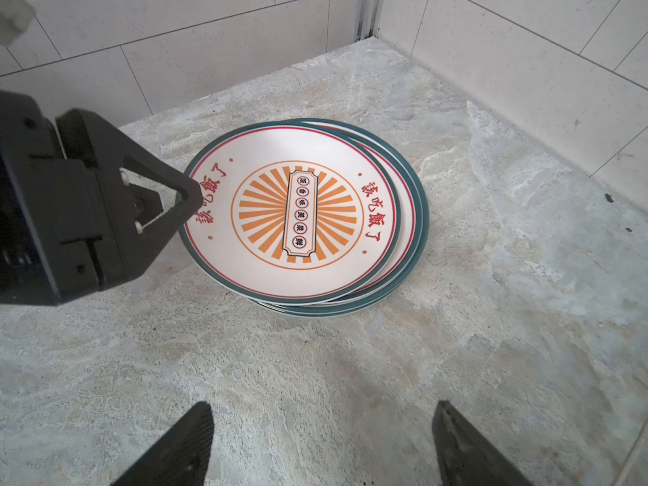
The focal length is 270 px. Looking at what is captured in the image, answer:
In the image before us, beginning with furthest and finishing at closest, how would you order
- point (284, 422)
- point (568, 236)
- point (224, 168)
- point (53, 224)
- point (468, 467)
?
point (568, 236), point (224, 168), point (284, 422), point (53, 224), point (468, 467)

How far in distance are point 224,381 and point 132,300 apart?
9.9cm

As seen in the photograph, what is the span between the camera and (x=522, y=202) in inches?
11.80

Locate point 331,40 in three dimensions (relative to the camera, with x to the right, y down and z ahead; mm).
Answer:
(11, -324, 496)

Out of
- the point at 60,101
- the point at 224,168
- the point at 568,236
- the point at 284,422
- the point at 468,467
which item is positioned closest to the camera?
the point at 468,467

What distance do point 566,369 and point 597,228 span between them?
0.520 ft

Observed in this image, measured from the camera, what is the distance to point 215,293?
219 mm

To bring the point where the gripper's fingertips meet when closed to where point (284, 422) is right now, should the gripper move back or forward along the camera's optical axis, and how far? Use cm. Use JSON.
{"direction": "forward", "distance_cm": 8.5}

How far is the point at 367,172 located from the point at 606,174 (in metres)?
0.31

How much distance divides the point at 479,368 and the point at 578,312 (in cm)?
10.9

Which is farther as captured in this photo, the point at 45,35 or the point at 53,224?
the point at 45,35

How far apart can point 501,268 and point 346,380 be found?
17.3cm

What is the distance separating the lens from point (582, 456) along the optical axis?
0.18m

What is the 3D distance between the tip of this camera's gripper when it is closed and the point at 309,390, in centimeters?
10.5

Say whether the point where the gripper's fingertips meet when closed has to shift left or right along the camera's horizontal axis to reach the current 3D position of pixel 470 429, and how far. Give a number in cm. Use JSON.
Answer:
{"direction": "right", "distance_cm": 4.6}

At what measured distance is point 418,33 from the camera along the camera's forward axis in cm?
45.2

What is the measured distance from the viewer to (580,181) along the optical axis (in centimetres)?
32.3

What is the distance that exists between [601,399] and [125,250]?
0.32 metres

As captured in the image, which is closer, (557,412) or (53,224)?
(53,224)

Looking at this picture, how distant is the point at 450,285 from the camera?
240 mm

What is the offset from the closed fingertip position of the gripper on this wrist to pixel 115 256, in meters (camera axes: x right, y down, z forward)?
(-0.082, -0.051, 0.019)

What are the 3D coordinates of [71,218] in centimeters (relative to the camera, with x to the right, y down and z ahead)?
(-9.0, -0.8, 9.5)

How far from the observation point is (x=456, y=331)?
219 millimetres

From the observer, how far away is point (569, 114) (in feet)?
1.15

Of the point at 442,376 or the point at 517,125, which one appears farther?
the point at 517,125

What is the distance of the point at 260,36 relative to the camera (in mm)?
419

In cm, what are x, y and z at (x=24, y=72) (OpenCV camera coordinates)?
(-31.4, -16.8, 28.8)
